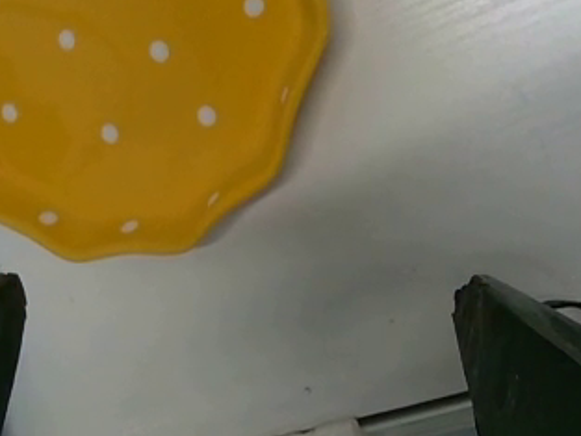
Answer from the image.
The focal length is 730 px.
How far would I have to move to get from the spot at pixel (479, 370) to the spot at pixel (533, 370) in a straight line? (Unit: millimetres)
26 millimeters.
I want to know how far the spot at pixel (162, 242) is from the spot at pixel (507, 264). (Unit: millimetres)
123 millimeters.
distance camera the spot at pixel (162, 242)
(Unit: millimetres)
272 millimeters.
